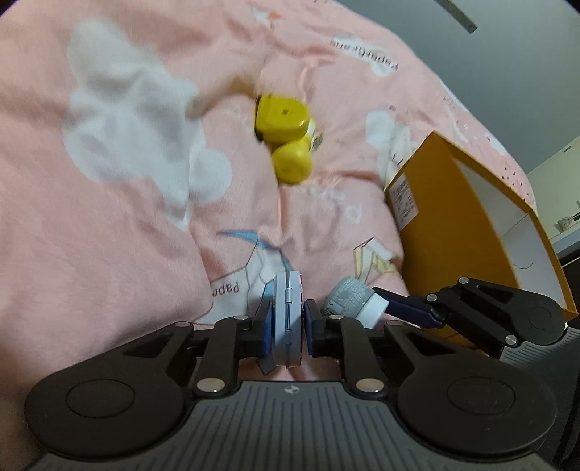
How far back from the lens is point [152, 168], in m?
0.135
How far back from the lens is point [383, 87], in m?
0.482
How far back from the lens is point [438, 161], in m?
0.249
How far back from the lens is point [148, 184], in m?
0.127
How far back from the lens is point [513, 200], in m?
0.330
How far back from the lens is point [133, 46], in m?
0.112
